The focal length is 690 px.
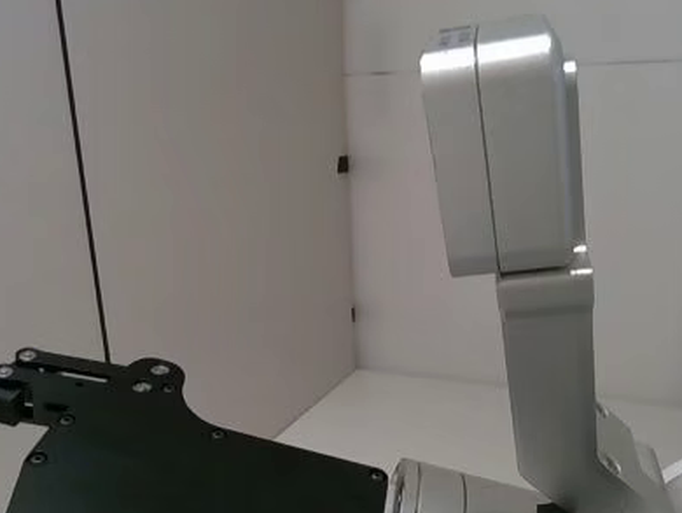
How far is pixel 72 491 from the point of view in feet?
0.589

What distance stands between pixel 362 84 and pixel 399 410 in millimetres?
353

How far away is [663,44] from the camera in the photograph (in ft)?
2.080

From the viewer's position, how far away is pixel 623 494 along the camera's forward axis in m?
0.161

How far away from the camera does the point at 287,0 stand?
0.660 m

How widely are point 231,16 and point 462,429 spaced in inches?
17.24

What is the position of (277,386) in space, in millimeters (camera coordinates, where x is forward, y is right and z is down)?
(678, -63, 129)

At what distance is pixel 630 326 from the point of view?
692mm

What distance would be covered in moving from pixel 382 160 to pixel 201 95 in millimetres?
266

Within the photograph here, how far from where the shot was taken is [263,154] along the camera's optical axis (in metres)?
0.634

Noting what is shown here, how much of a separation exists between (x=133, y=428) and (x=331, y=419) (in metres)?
0.538

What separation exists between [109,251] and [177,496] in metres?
0.315

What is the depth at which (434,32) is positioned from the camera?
2.348 feet

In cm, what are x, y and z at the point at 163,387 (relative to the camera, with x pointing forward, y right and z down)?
(21.7, -5.6, 4.2)

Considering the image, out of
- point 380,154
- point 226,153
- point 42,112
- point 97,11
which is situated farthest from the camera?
point 380,154

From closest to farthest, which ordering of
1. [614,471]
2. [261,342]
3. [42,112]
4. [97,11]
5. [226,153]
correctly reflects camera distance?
1. [614,471]
2. [42,112]
3. [97,11]
4. [226,153]
5. [261,342]

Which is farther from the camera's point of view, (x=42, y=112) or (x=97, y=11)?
(x=97, y=11)

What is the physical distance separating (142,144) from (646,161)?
46.3cm

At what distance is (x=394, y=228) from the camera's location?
776 millimetres

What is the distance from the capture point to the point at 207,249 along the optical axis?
22.22 inches

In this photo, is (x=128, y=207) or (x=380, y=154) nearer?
(x=128, y=207)

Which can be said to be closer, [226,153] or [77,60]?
[77,60]

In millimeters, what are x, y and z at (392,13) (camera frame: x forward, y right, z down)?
(732, 54, -250)
